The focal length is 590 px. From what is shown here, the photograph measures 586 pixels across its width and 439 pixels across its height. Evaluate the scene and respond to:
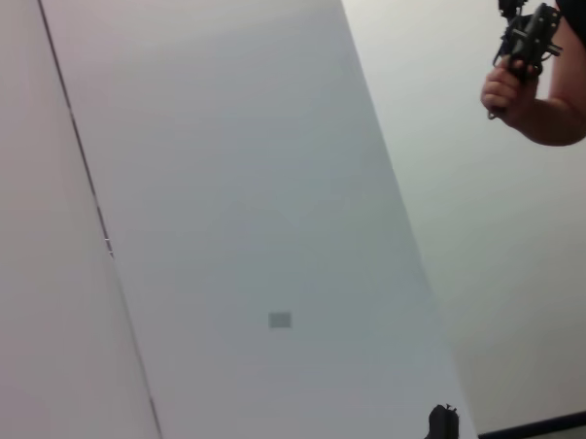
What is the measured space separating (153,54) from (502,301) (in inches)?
56.04

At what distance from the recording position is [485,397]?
186.2 centimetres

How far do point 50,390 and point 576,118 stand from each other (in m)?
0.845

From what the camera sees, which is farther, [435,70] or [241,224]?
[435,70]

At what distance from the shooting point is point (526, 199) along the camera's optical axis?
1.833m

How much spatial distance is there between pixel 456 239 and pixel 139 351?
4.173ft

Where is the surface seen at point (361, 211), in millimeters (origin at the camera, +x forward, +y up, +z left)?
(797, 11, -92)

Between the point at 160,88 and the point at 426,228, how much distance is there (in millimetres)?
1218

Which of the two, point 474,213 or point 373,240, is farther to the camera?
point 474,213

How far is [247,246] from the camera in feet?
2.629

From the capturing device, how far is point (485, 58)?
1815mm

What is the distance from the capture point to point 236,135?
0.804m

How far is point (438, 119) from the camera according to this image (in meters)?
1.828

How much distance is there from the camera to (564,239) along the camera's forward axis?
1.835 m

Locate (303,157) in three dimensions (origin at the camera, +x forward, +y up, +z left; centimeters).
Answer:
(80.2, 8.4, -1.5)

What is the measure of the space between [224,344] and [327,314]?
14.4cm

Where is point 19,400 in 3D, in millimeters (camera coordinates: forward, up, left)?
(565, -171, 258)

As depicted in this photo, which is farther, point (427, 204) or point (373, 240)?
point (427, 204)

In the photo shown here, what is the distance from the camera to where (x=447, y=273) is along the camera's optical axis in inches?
72.81

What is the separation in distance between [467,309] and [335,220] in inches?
47.00

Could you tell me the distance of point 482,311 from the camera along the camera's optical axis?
1.851 metres
